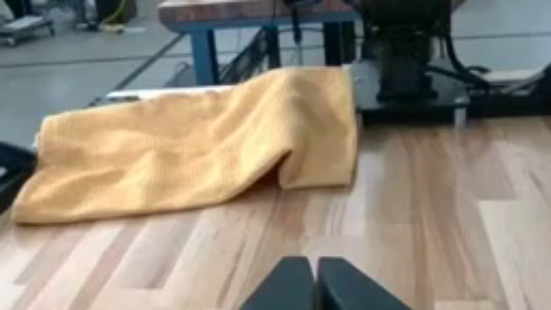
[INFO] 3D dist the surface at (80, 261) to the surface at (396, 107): 14.1 in
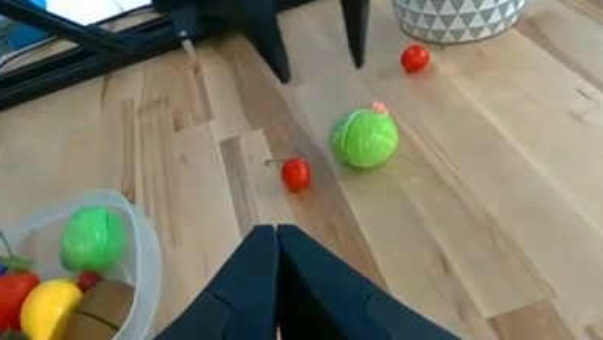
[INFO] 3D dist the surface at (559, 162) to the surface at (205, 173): 11.2 in
